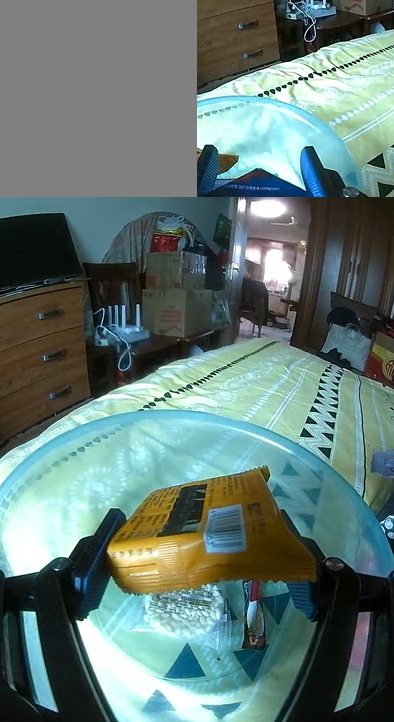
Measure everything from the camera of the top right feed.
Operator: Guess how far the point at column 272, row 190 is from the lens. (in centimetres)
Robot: Approximately 10.4 centimetres.
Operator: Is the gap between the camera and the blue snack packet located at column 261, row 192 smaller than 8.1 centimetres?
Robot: No
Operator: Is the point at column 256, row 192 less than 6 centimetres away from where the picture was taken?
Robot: No
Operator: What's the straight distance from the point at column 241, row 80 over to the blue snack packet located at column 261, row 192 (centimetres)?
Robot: Roughly 54.4 centimetres.
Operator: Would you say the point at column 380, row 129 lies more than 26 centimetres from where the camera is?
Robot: Yes
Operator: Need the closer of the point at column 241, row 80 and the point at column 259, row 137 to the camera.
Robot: The point at column 259, row 137 is closest.
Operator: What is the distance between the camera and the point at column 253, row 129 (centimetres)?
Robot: I'd estimate 40.2 centimetres.
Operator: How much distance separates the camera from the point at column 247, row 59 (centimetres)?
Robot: About 120.7 centimetres from the camera.
